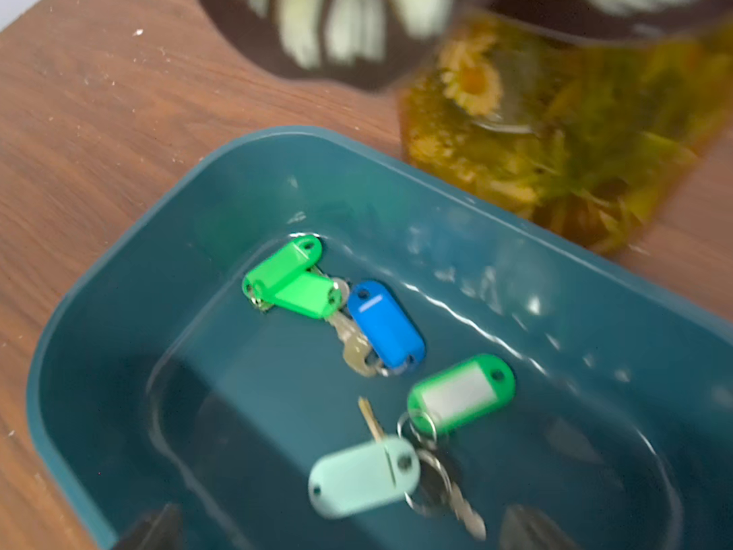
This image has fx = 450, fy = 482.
The blue tag at <380, 317> within 5 cm of the fingers' ends? Reply YES or NO.
NO
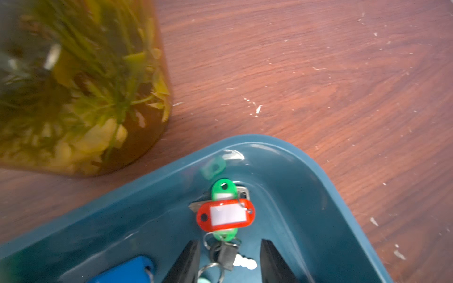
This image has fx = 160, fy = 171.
The white-tagged key at <243, 261> within 10 cm of the fingers' ends? Reply YES or NO.
YES
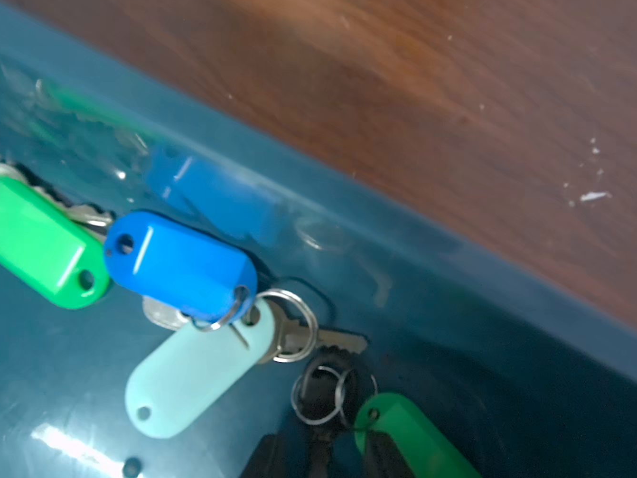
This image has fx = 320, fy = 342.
The blue tag at <165, 261> within 2.9 cm of the fingers' ends? Reply YES or NO.
NO
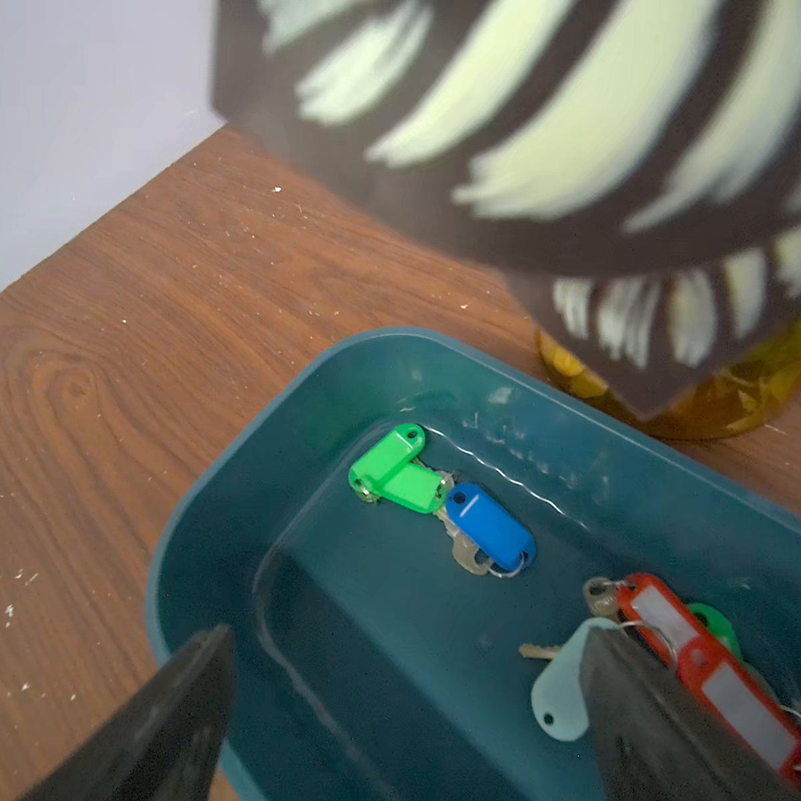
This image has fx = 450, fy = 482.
The blue tag at <477, 512> within 7.9 cm of the fingers' ends? Reply YES or NO.
NO
